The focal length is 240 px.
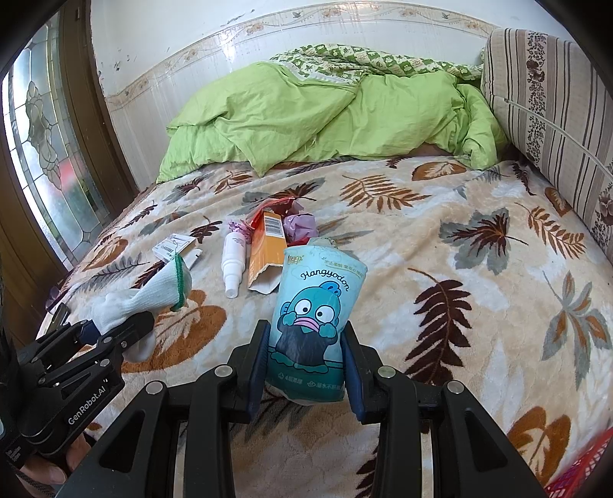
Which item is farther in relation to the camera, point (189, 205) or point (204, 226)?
point (189, 205)

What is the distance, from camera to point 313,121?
50.2cm

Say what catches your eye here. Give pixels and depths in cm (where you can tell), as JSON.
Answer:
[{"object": "teal cartoon tissue pack", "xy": [314, 310], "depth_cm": 10.3}, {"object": "glass-panelled door", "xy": [42, 153]}]

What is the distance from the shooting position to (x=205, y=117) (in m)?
0.534

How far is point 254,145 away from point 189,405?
0.579 m

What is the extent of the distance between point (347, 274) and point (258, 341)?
52 mm

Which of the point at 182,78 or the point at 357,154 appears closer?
the point at 357,154

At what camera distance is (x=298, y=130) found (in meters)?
0.508

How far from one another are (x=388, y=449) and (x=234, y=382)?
0.056 metres

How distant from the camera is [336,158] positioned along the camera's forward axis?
0.549 metres

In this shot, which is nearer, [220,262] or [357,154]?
[220,262]

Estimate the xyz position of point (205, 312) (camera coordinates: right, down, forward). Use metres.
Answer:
(-0.108, 0.053, 0.242)

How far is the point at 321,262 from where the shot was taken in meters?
0.113

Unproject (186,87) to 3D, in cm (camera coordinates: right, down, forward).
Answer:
(-50.8, -77.8, 72.2)

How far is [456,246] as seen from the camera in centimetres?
24.7

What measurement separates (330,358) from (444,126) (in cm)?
67.7

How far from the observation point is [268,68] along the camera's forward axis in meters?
0.522

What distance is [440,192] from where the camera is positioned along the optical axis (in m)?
0.348
